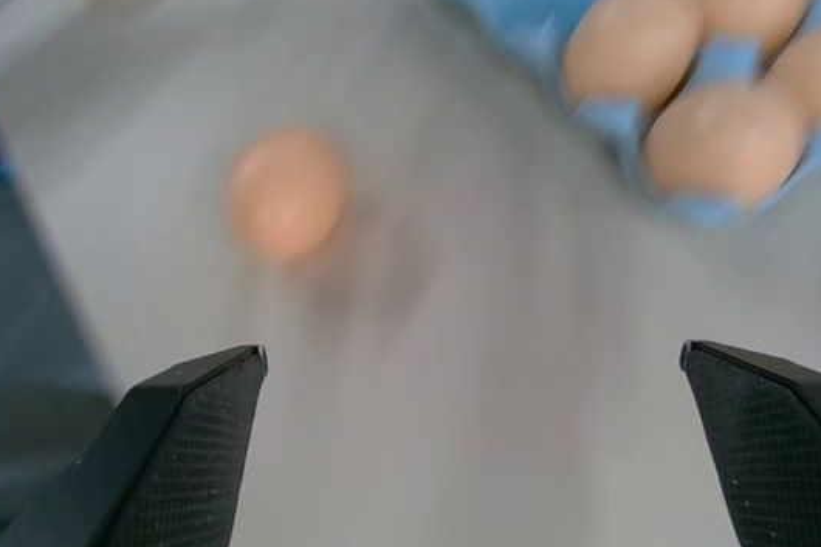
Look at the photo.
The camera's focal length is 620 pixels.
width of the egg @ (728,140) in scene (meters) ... 0.043
